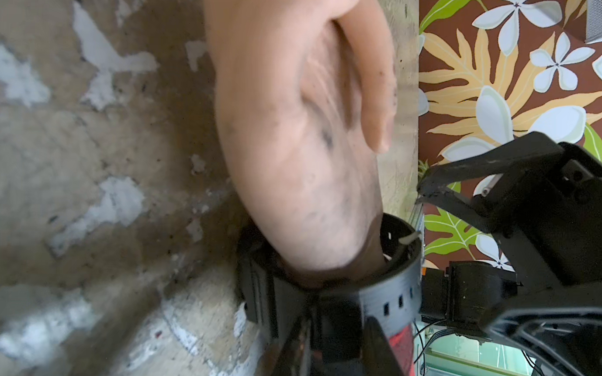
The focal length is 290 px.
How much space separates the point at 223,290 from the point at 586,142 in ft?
2.264

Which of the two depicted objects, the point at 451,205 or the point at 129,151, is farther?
the point at 451,205

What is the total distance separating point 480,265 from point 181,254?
0.396 metres

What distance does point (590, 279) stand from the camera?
0.133 meters

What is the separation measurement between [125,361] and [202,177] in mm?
55

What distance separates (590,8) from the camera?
1.383 feet

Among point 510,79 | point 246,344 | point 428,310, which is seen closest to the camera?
point 246,344

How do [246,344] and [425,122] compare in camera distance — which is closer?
[246,344]

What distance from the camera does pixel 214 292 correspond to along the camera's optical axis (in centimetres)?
12.3

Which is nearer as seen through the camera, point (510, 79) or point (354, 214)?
point (354, 214)

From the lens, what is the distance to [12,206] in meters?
0.071

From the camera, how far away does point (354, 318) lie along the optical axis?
94mm

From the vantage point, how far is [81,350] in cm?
8.5

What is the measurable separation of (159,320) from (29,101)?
6.7 centimetres

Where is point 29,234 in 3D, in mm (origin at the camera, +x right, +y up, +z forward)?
(-58, -9, 73)

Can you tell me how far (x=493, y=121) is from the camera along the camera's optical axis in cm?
56.2

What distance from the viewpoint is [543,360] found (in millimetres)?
114

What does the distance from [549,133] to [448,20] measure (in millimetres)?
294

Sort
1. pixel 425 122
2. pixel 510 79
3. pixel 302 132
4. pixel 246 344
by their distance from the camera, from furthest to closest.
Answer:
pixel 425 122
pixel 510 79
pixel 246 344
pixel 302 132

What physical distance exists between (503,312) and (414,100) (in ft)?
1.574

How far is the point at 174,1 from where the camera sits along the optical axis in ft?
0.317

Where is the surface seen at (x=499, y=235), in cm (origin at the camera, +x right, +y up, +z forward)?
(12.9, -2.9, 17.8)

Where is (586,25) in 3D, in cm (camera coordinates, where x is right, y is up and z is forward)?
(50.6, 27.1, 44.2)
